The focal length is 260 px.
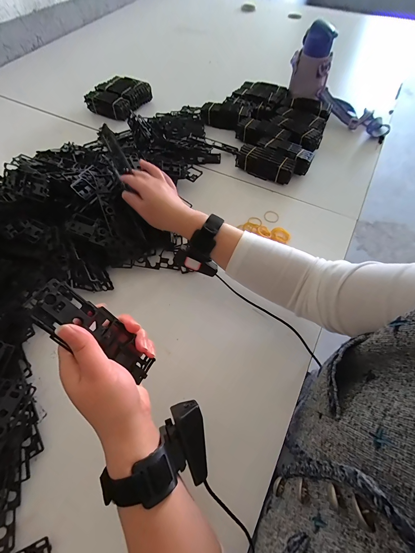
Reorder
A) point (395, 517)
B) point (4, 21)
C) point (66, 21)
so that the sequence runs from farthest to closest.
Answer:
point (66, 21) > point (4, 21) > point (395, 517)

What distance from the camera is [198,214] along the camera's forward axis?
0.37 metres

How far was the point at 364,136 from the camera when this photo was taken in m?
0.69

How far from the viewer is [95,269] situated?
424mm

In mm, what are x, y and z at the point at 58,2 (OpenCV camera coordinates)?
(-567, -1042, 978)

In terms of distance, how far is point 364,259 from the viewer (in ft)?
4.58

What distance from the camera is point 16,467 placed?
1.023 ft

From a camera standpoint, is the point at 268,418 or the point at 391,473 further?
the point at 268,418

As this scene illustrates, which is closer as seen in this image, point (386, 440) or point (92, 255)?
point (386, 440)

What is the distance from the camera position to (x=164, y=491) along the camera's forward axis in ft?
0.69

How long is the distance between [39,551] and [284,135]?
792mm

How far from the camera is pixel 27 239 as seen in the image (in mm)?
434

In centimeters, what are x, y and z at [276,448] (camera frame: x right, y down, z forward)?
(9.3, 23.4, 35.0)

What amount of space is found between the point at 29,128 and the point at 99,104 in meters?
0.22

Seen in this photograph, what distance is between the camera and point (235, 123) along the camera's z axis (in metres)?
0.66

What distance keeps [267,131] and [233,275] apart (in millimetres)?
415

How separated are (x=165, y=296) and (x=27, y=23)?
120.3 cm

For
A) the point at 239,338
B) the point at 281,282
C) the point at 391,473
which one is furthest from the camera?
the point at 239,338

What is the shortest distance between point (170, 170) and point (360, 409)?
0.49m

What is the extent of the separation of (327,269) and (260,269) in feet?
0.30

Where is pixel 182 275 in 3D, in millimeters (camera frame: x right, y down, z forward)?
(-44, -1, 453)

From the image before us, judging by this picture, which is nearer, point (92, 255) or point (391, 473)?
point (391, 473)

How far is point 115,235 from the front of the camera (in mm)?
435
